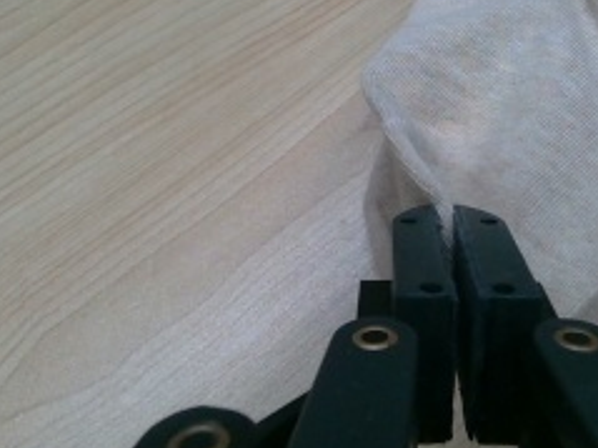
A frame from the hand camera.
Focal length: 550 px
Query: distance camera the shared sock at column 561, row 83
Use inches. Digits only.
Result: 5.9
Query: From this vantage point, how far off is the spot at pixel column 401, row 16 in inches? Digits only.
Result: 7.5
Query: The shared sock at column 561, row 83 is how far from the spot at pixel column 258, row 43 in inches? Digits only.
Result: 4.1
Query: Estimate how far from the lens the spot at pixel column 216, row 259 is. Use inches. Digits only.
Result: 6.3
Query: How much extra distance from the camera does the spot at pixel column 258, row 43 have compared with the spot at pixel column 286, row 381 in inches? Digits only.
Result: 2.2
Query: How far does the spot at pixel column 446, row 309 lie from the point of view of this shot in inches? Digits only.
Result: 3.0
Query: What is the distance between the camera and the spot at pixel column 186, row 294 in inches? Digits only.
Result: 6.2
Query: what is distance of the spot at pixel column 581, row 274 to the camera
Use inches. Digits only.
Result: 4.6
